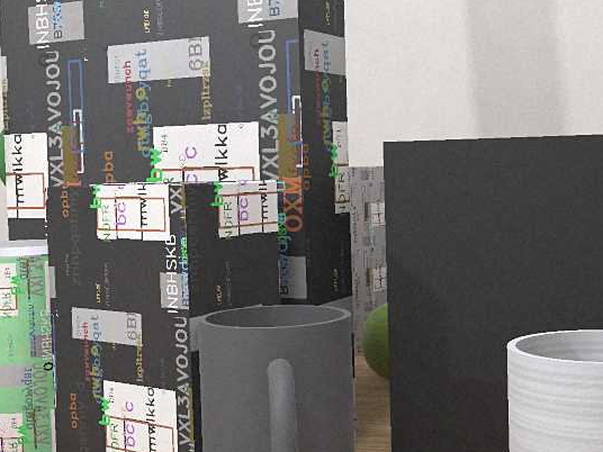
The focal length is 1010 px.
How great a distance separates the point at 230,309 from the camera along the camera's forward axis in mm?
470

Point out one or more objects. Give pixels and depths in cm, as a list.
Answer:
- box (145,323): 48.1 cm
- can (7,361): 52.1 cm

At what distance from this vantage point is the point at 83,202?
1.649ft

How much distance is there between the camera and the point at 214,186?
474 millimetres

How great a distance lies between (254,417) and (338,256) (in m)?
0.162

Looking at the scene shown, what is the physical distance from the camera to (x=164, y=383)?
18.71 inches

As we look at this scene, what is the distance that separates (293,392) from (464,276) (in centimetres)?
15.2

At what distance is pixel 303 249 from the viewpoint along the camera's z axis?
1.732 feet

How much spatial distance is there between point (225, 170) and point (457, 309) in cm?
14.5

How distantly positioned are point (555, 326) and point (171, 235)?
0.192 metres

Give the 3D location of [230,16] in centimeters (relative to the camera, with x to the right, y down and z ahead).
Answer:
(-3.8, -11.2, 54.0)

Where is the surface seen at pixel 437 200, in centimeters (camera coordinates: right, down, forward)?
(6.9, -1.3, 50.9)

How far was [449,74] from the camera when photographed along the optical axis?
1.077 metres

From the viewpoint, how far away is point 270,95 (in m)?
0.531

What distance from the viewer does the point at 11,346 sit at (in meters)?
0.520
